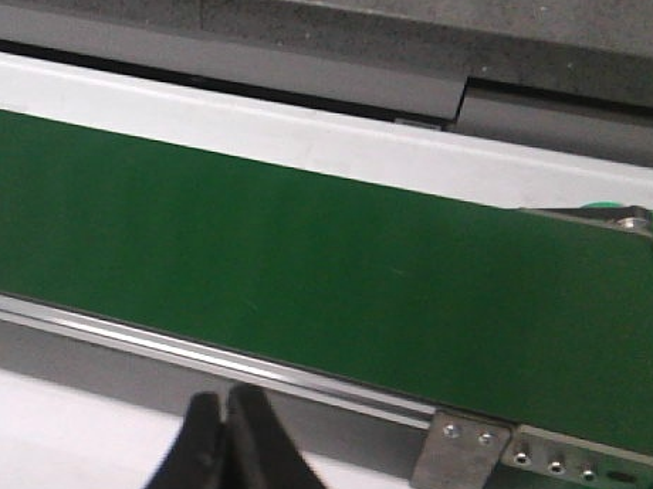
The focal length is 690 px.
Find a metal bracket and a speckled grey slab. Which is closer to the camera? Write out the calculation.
Metal bracket: at (463, 447), depth ≈ 31.8 cm
Speckled grey slab: at (558, 10), depth ≈ 49.9 cm
Comparison: 31.8 < 49.9
Closer to the camera: metal bracket
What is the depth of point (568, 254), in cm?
37.3
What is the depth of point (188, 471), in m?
0.087
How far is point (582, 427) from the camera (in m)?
0.301
